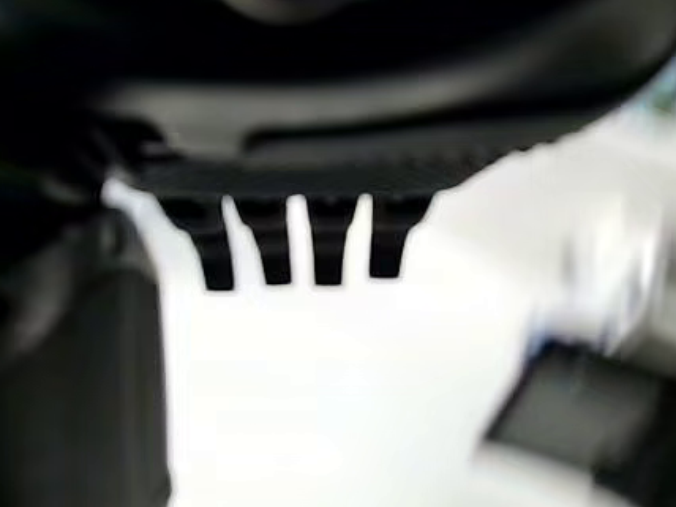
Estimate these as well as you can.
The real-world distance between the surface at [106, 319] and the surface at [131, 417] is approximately 2 centimeters.
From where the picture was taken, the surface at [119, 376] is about 7 centimeters away.
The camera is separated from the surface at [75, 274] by 6 centimeters.
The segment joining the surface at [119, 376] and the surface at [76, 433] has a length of 1 centimeter.
